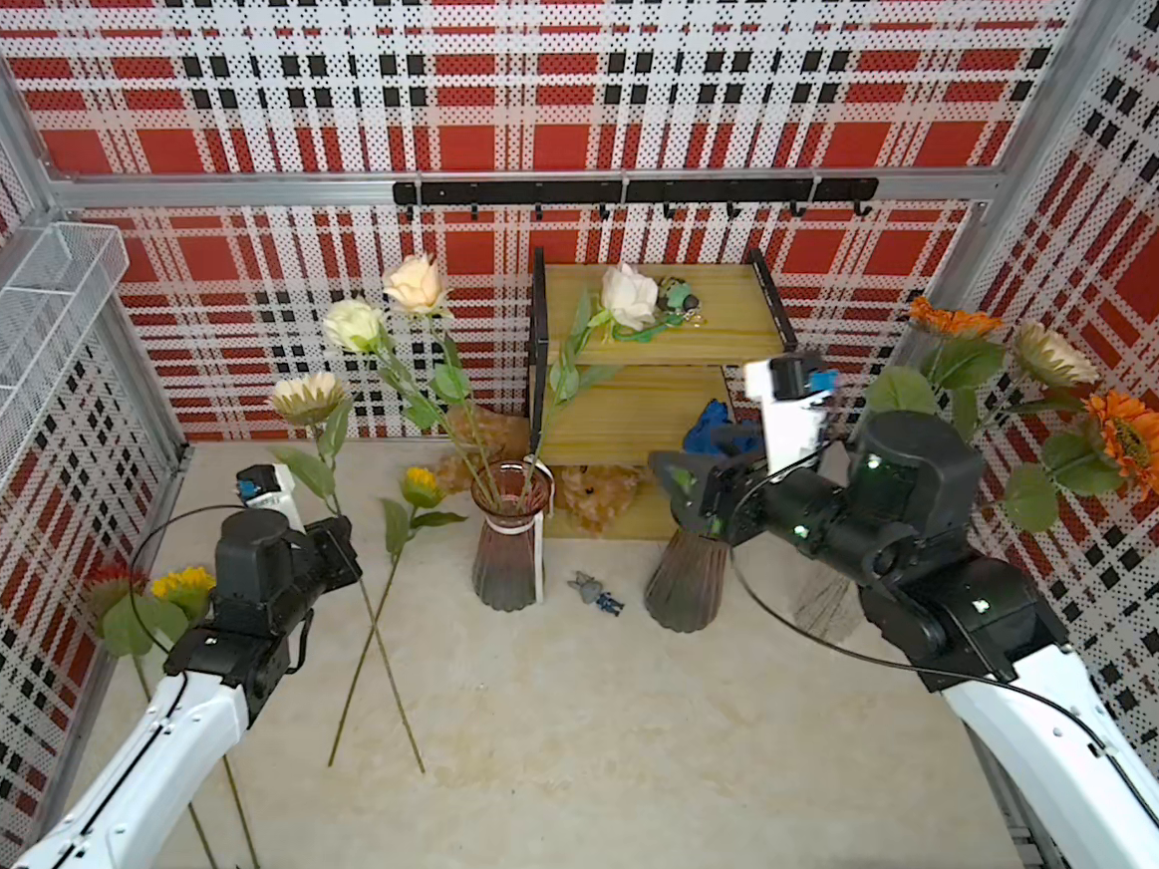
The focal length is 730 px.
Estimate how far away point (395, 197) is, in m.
0.91
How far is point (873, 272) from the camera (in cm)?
104.1
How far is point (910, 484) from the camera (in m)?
0.45
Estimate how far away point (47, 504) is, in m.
0.94
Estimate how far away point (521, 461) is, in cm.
92.0
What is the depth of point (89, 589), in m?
1.01
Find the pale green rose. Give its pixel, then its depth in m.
(353, 324), 0.800 m
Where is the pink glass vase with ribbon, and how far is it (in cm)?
(512, 496), 93.9 cm
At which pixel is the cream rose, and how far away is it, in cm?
(418, 282), 78.3 cm
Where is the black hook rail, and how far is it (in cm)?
(410, 192), 90.1 cm
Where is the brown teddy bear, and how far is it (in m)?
(586, 493), 1.062 m
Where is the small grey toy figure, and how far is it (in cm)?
(590, 586), 102.8 cm
